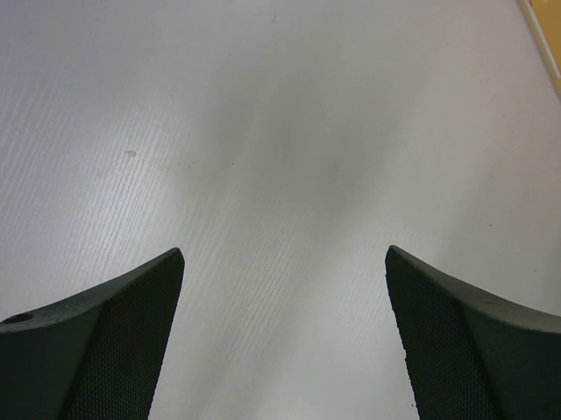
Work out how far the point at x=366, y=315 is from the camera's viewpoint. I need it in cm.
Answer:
34.9 cm
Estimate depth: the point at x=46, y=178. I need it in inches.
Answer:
10.0 in
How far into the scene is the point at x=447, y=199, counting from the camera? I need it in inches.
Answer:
13.6 in
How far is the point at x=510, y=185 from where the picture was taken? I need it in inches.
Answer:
14.3 in
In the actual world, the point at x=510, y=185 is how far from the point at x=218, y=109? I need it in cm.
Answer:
31.1 cm
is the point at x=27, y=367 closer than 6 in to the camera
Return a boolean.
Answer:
true
